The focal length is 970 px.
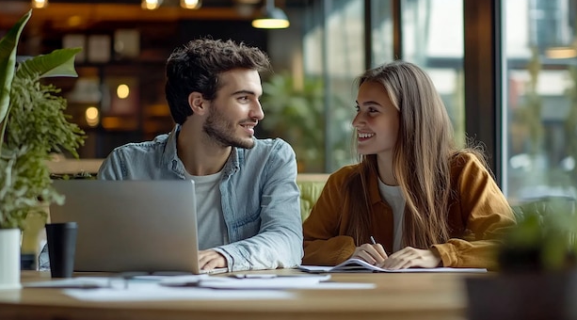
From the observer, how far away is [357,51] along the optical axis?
28.9ft

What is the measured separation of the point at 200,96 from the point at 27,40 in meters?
6.87

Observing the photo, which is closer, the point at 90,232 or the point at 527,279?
the point at 527,279

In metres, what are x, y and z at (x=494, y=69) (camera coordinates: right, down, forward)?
(0.81, -0.35, 3.78)

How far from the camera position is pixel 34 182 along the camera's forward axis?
6.15ft

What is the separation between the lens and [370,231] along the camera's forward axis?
290cm

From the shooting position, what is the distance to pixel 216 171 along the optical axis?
282 centimetres

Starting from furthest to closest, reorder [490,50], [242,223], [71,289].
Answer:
[490,50] → [242,223] → [71,289]

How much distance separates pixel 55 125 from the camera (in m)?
1.94

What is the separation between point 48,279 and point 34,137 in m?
0.30

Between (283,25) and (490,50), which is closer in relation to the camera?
(490,50)

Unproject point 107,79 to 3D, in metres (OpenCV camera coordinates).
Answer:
(-1.81, -0.80, 9.68)

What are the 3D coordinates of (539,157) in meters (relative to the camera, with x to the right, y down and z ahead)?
(0.91, -0.01, 3.51)

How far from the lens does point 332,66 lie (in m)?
9.57

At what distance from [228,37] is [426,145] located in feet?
23.5

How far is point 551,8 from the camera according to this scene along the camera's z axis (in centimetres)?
337

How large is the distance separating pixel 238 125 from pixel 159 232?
83 cm

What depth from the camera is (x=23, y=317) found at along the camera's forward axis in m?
1.54

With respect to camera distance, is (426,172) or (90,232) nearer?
(90,232)

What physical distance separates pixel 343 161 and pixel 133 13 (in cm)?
271

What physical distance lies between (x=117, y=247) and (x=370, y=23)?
407cm

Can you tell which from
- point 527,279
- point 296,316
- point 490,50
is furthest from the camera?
point 490,50

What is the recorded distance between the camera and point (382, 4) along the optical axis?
648cm
